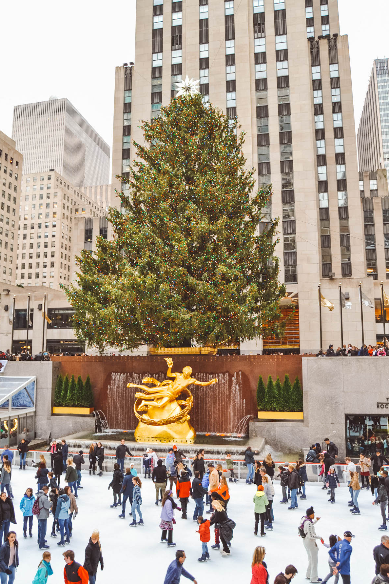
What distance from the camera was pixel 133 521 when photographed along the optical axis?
41.2ft

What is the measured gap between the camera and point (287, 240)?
51.5 m

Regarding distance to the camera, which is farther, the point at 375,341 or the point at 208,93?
the point at 208,93

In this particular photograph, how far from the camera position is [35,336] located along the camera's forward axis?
5660cm

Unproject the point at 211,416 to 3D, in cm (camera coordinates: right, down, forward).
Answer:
(85, 635, 2407)

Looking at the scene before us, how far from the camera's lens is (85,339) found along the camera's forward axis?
27.7 m

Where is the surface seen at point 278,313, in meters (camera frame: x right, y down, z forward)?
(4.78, 1.25, 26.99)

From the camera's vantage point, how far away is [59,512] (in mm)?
11072

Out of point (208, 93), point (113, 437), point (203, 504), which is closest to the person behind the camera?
point (203, 504)

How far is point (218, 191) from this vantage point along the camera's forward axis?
85.3 ft

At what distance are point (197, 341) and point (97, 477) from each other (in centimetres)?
1002

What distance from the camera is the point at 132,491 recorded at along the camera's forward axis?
1297 centimetres

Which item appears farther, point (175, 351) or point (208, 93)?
point (208, 93)

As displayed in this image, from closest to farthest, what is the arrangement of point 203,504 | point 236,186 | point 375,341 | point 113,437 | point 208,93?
point 203,504, point 113,437, point 236,186, point 375,341, point 208,93

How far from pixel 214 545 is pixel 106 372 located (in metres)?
16.4

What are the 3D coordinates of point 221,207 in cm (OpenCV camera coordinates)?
(154, -475, 2674)

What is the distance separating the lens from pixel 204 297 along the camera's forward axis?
24390mm

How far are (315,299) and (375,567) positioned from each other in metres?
38.7

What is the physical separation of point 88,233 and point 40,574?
2607 inches

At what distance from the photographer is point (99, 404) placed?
26.0 metres

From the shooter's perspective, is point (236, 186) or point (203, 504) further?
point (236, 186)

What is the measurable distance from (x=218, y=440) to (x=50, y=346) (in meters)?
41.2

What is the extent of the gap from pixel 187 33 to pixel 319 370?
157 ft
